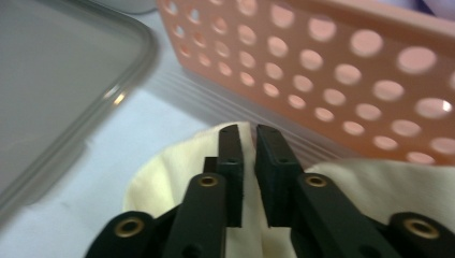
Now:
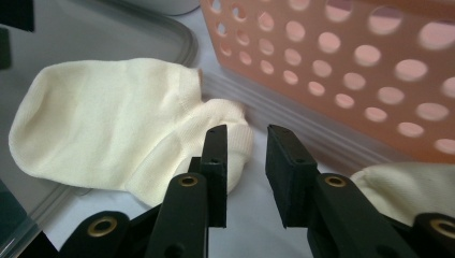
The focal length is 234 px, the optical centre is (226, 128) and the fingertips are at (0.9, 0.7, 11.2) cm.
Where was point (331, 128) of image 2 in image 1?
[286, 127]
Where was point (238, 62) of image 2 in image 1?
[198, 64]
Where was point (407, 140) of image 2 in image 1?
[351, 137]
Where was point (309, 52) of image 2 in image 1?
[261, 55]
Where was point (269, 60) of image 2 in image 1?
[226, 62]
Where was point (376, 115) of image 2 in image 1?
[323, 115]
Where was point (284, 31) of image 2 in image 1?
[237, 35]
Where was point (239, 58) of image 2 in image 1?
[199, 59]
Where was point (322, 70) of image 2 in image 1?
[274, 72]
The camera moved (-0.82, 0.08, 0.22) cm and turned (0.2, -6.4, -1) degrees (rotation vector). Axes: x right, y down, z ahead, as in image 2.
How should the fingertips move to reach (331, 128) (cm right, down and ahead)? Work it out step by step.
Same point in image 1: (286, 127)
Lens distortion: small
Corrected for the turn = (286, 127) rotated by (-0.2, 6.4, 1) degrees = (315, 129)
Shift in x = 315 - 331 = -16 px
Pixels from centre = 315 - 226 = 89 px
Depth = (focal length × move right - pixels from centre × move ahead) / shift = (234 × (-0.82) - 89 × 0.22) / (-16) = (-191.88 - 19.58) / (-16) = -211.46 / (-16) = 13.2 cm
Right of the camera = (x - centre x) × depth / focal length = (331 - 226) × 13.2 / 234 = 5.9 cm
Down from the camera = (y - centre y) × depth / focal length = (128 - 128) × 13.2 / 234 = 0.0 cm
From the fingertips = (right, down, depth) - fingertips = (5.9, 0.0, 13.2) - (0.9, 0.7, 11.2) = (5.0, -0.7, 2.0) cm
Between the fingers? no
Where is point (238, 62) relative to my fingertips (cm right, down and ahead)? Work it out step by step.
Same point in image 1: (198, 64)
Lens distortion: small
Corrected for the turn = (198, 64) rotated by (-0.2, 6.4, 1) degrees = (225, 65)
Shift in x = 225 - 238 = -13 px
Pixels from centre = 225 - 226 = -1 px
Depth = (focal length × move right - pixels from centre × move ahead) / shift = (234 × (-0.82) - (-1) × 0.22) / (-13) = (-191.88 - (-0.22)) / (-13) = -191.66 / (-13) = 14.7 cm
Right of the camera = (x - centre x) × depth / focal length = (238 - 226) × 14.7 / 234 = 0.8 cm
Down from the camera = (y - centre y) × depth / focal length = (62 - 128) × 14.7 / 234 = -4.1 cm
From the fingertips = (right, down, depth) - fingertips = (0.8, -4.1, 14.7) - (0.9, 0.7, 11.2) = (-0.1, -4.8, 3.5) cm
Between the fingers? no
